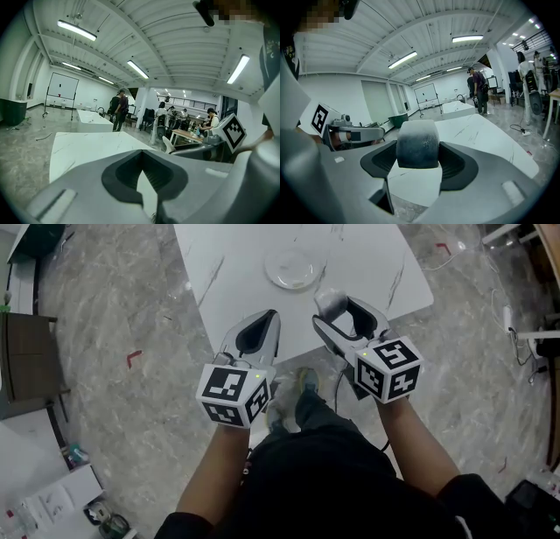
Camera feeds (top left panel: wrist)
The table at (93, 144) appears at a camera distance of 0.43 m.
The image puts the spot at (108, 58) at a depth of 2.44 m.
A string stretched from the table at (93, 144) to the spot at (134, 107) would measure 3.34 m.
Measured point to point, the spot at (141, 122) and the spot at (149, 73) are 2.71 m apart.
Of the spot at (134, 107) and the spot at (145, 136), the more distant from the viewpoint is the spot at (134, 107).
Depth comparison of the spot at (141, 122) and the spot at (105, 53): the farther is the spot at (141, 122).
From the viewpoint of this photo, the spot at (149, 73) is 3.14 m away.
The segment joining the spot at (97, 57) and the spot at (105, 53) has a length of 0.67 m.
